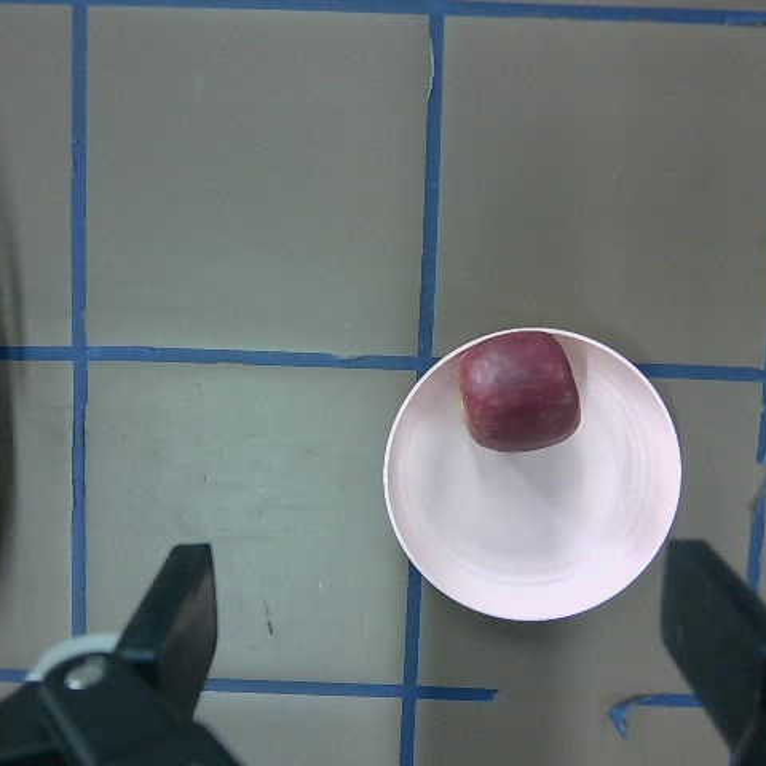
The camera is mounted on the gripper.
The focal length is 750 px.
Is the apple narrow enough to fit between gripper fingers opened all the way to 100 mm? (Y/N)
Y

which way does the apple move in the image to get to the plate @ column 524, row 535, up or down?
down

